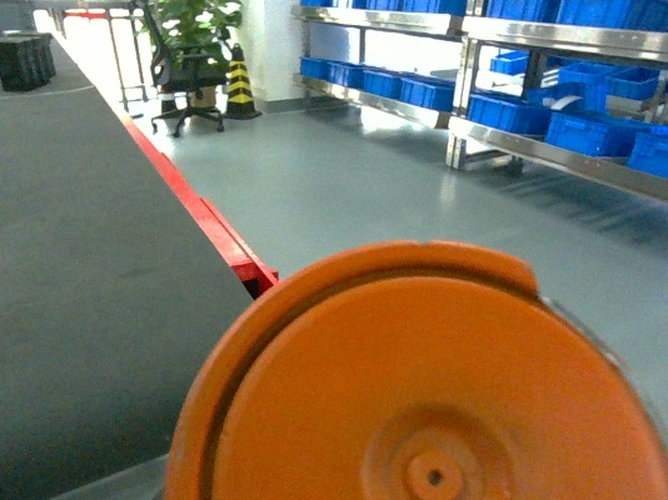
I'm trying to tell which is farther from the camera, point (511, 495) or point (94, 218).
point (94, 218)

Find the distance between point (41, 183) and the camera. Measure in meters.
approx. 0.816 metres

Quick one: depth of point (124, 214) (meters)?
approx. 0.713 metres

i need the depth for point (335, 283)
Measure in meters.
approx. 0.076 metres

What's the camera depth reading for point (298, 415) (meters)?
approx. 0.071 metres

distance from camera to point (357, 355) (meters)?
approx. 0.073 metres

